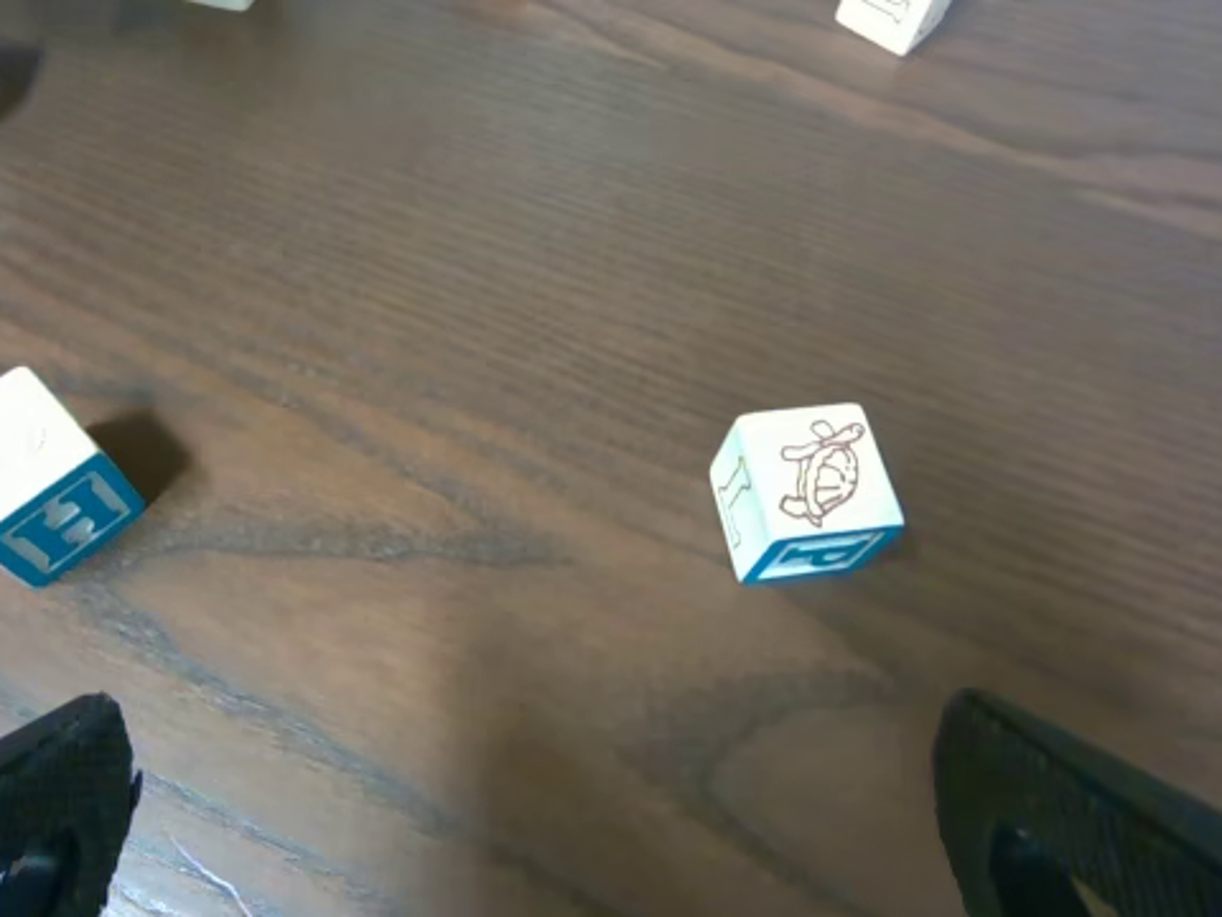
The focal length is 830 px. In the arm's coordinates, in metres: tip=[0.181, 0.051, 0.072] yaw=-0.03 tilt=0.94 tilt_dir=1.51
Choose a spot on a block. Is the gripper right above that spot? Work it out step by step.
Block: at (36, 497)
Spot straight below the gripper: (502, 829)
Gap right in the image ≈ -0.096 m
Gap up in the image ≈ 0.058 m
Image right, in the arm's axes = (cos(yaw), sin(yaw)) = (cos(-0.03), sin(-0.03)) = (1.000, -0.030)
Image up, in the arm's axes = (-sin(yaw), cos(yaw)) = (0.030, 1.000)
Move = gap right × image right + gap up × image up = -0.096 × (1.000, -0.030) + 0.058 × (0.030, 1.000) = (-0.094, 0.061) m
New position = tip + move = (0.181, 0.051) + (-0.094, 0.061) = (0.087, 0.112) m
Length of the move = √((-0.094)² + 0.061²) = 0.112 m
Lined up (within 0.02 m)? 0.112 ≥ 0.02, so no
